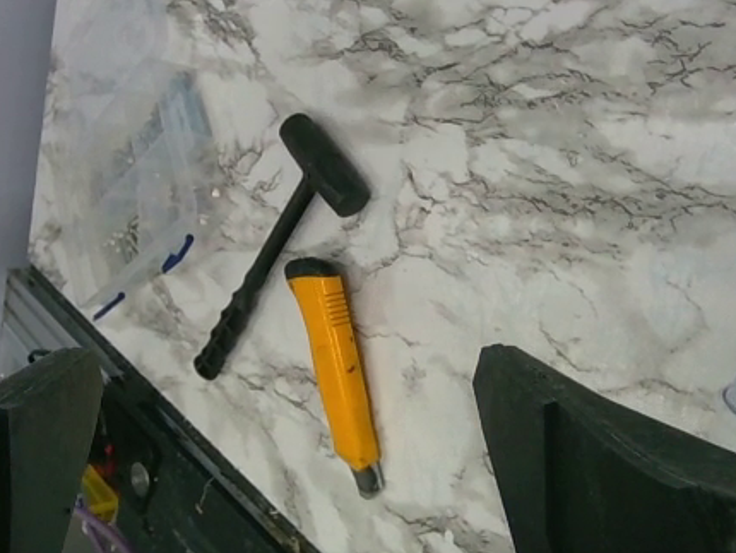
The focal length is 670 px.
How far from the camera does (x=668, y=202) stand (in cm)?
27.7

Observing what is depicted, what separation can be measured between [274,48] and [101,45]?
26.3 centimetres

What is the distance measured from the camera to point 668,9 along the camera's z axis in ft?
0.90

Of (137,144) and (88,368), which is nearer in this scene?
(88,368)

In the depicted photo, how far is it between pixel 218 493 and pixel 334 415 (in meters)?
0.17

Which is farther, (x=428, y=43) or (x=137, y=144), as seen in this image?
(x=137, y=144)

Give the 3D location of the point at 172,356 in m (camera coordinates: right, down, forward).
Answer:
(-0.161, 0.066, 0.541)

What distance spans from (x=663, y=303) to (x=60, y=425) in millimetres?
238

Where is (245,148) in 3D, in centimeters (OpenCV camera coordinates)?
(-8.6, -9.0, 46.4)

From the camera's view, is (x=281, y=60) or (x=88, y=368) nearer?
(x=88, y=368)

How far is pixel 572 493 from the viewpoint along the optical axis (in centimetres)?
9.8

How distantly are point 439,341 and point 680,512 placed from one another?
0.942 feet

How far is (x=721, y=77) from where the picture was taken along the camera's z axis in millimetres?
263

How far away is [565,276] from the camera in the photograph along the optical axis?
1.010 feet

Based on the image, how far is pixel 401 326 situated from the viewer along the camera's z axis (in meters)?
0.37

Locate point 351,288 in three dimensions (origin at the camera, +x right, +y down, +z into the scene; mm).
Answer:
(-10, 7, 399)

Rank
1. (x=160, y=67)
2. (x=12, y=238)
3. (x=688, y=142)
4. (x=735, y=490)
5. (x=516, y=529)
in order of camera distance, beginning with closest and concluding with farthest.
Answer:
1. (x=735, y=490)
2. (x=516, y=529)
3. (x=688, y=142)
4. (x=160, y=67)
5. (x=12, y=238)

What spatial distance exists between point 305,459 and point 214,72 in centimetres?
28.2

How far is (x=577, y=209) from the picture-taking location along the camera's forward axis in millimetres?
303

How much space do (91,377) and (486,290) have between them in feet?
0.75

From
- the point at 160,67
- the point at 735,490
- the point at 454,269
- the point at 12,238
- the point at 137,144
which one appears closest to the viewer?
the point at 735,490

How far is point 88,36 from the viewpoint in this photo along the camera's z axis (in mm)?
626

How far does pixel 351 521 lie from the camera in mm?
406
